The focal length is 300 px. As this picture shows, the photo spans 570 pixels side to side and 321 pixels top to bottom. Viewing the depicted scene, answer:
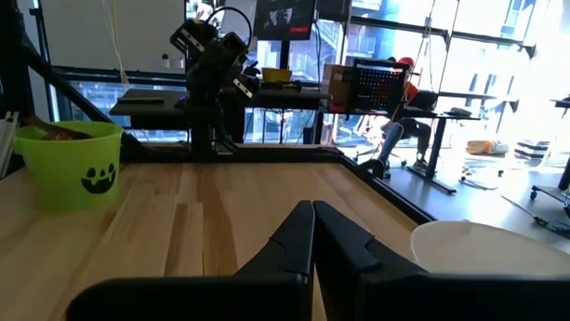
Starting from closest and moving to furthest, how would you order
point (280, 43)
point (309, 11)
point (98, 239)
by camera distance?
point (98, 239), point (309, 11), point (280, 43)

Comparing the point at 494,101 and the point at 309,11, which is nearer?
the point at 309,11

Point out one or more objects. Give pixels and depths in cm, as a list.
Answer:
- green bucket (73, 170): 45.0 cm

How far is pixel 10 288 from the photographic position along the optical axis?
12.31 inches

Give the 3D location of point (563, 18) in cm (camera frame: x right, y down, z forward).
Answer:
(394.7, -201.4, 419.8)

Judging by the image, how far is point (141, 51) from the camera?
9.609ft

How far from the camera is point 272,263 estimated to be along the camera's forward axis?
6.3 centimetres

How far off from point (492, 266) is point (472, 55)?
519.8 centimetres

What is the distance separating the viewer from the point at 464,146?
4228 mm

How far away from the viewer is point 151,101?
3.622 feet

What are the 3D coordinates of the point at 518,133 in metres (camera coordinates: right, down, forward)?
(3.673, -0.424, 4.652)

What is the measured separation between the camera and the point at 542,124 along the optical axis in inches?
172.57

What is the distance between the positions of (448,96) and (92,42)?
4.602m

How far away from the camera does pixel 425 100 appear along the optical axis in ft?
9.369

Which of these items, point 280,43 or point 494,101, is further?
point 494,101

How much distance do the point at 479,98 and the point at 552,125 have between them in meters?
1.028

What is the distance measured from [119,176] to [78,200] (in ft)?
0.505

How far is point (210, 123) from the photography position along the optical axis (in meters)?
0.720
